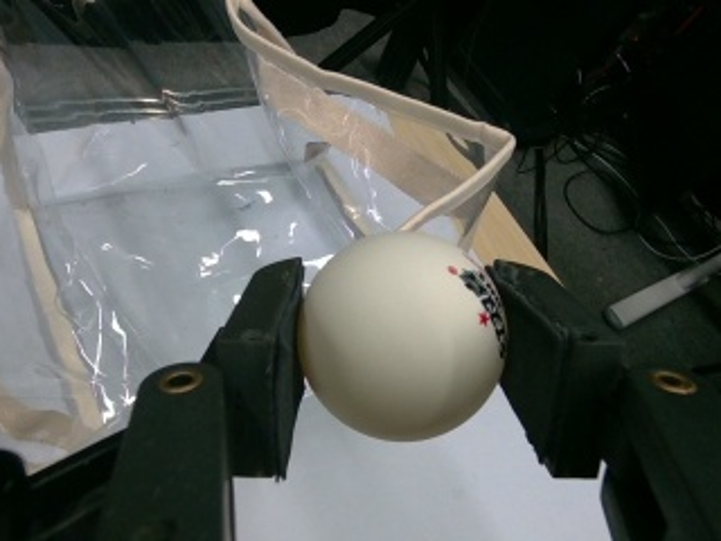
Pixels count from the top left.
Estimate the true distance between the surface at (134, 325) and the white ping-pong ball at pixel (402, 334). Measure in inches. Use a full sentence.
From the surface at (134, 325) to the white ping-pong ball at pixel (402, 334) it is 11.7 inches.
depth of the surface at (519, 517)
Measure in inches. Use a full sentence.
The range from the camera to the surface at (519, 517) is 13.6 inches.
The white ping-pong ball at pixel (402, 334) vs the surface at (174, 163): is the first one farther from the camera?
no
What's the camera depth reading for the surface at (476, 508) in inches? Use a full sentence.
The camera depth at the surface at (476, 508) is 13.3 inches.
